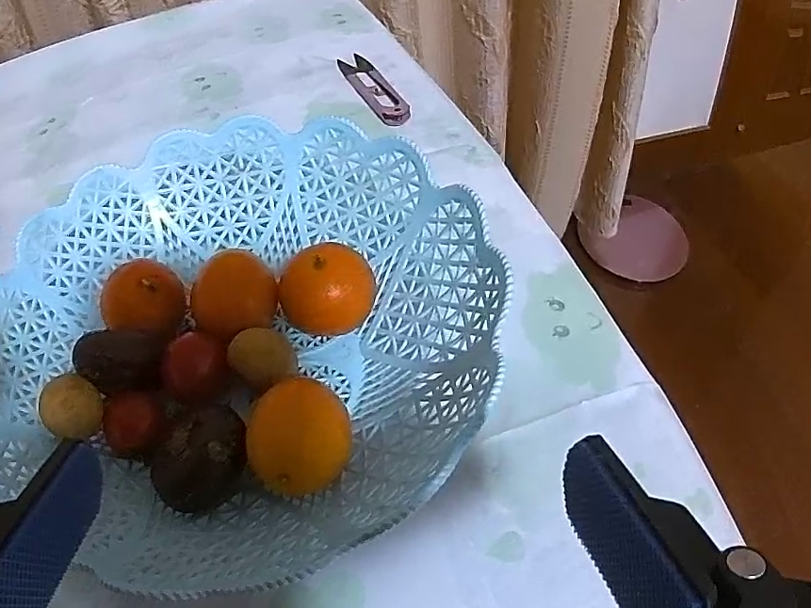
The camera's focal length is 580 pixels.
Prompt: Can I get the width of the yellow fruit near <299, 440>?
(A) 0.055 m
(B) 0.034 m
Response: (B)

